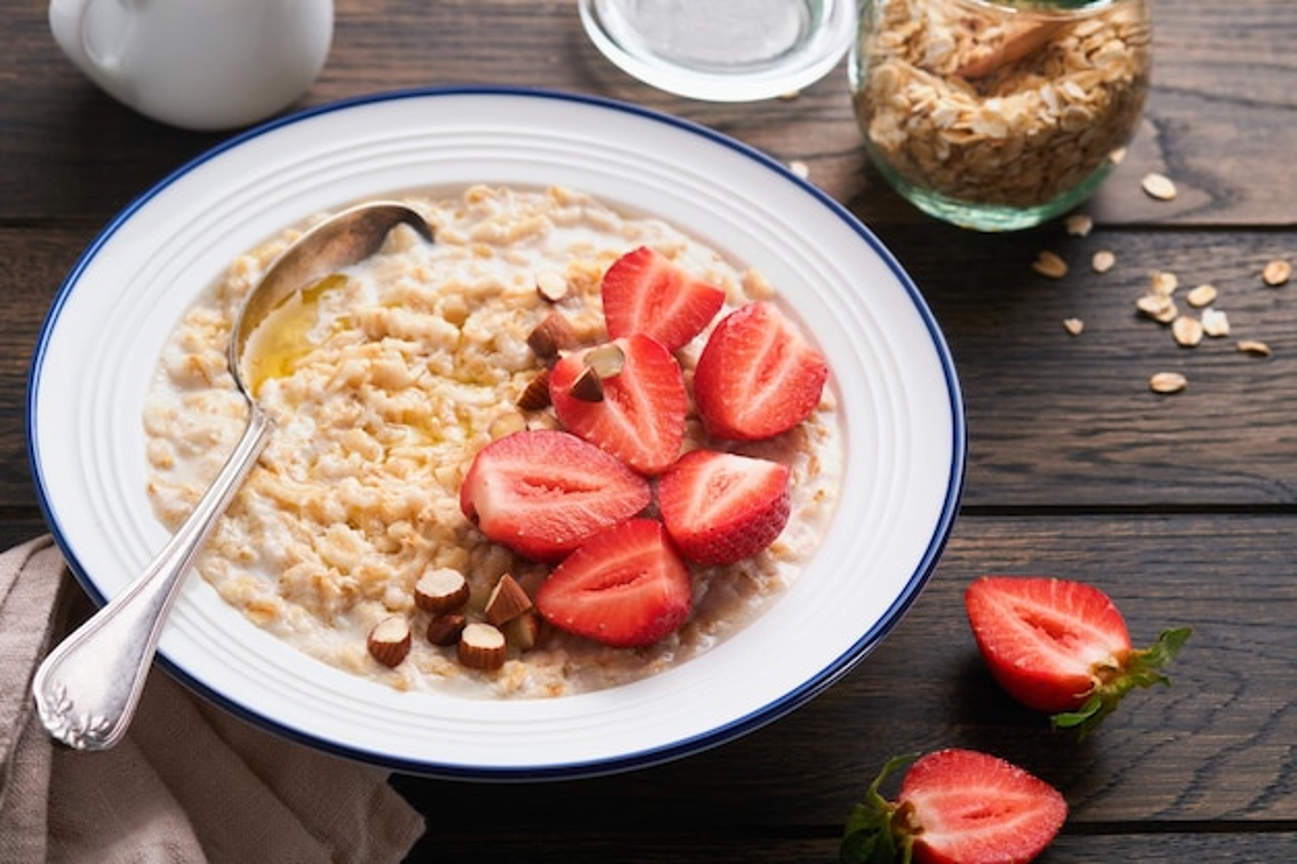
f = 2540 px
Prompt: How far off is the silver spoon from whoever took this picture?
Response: It's about 58.7 centimeters away.

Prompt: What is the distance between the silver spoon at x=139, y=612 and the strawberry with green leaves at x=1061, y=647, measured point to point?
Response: roughly 22.8 centimeters

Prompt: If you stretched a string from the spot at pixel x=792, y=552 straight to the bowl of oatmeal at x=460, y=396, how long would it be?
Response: About 9.8 centimeters.

